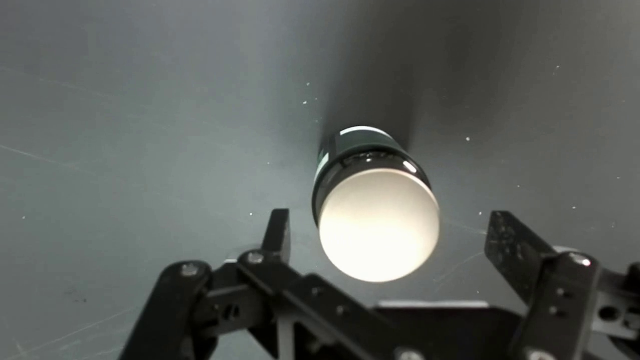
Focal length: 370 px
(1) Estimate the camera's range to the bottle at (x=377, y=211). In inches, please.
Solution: 6.4 in
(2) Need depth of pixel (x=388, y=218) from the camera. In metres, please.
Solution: 0.163 m
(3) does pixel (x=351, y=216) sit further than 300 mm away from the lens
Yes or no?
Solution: No
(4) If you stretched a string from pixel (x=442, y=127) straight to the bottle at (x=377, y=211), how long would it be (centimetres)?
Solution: 13.3 cm
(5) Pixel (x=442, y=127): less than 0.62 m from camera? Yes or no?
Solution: Yes
